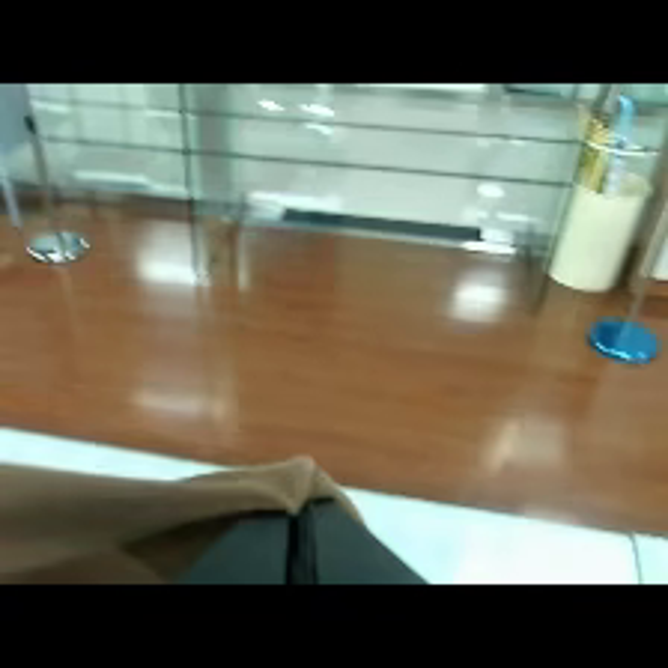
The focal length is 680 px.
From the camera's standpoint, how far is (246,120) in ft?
3.948

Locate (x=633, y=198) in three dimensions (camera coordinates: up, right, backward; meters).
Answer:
(0.256, 0.509, -1.016)

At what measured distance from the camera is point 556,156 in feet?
3.671

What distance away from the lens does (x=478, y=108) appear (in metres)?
1.106

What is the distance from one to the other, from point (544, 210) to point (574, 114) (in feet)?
0.531

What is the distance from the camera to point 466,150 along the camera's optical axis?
1155 mm

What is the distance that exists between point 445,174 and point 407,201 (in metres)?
0.084

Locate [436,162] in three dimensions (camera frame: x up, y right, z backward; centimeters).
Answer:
(36.1, 25.3, -118.1)

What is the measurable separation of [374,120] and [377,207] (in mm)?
157

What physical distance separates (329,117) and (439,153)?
0.199 metres

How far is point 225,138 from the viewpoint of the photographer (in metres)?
1.226

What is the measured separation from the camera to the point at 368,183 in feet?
4.034

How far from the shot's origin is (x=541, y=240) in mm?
1222

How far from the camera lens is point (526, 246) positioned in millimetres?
1234

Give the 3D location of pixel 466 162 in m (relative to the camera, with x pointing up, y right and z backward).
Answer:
(0.356, 0.302, -1.168)

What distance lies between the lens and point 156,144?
1252 millimetres
